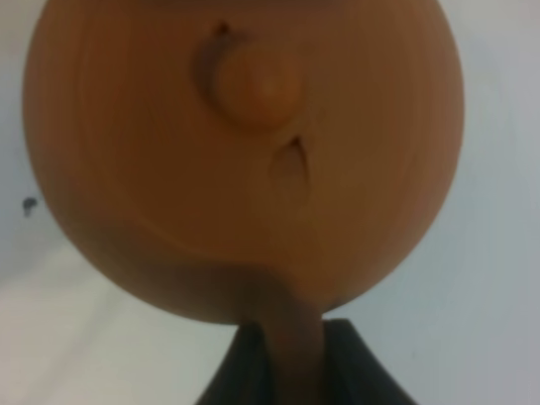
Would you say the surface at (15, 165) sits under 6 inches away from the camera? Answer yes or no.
no
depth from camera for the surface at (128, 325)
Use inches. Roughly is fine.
11 inches
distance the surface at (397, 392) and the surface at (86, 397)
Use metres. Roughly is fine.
0.21 metres
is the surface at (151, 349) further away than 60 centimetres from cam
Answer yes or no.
no
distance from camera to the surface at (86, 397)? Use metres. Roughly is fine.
0.27 metres
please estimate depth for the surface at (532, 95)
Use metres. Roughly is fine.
0.25 metres
